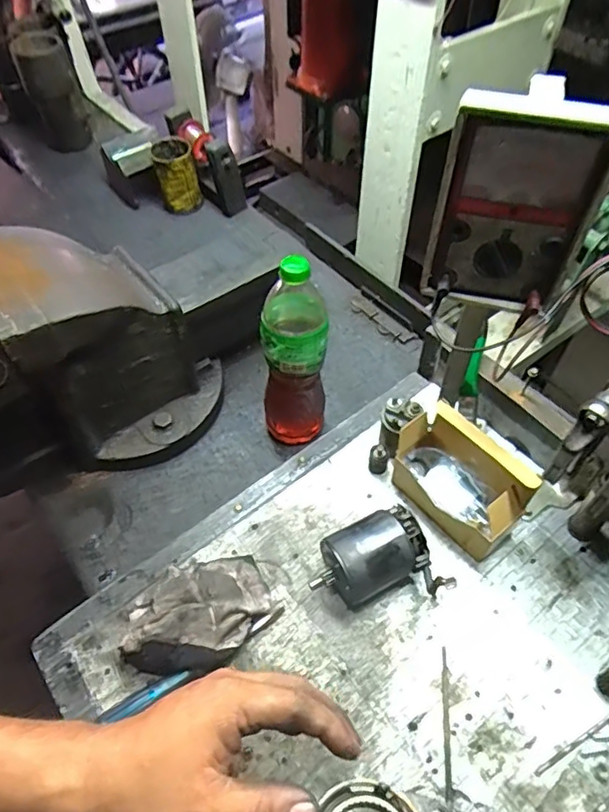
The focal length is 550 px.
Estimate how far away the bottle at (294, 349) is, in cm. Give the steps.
Endpoints: (294, 254), (294, 445)
Real size ≈ 23.0 cm
Size in the image = 445 - 254 = 191 px
Distance from the camera = focal length × real size / size in the image = 550 × 23.0 / 191 = 66.2 cm
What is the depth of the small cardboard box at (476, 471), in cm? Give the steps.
Endpoints: (400, 430), (514, 526)
Real size ≈ 16.4 cm
Size in the image = √((514 - 400)² + (526 - 430)²) = 149 px
Distance from the camera = focal length × real size / size in the image = 550 × 16.4 / 149 = 60.5 cm
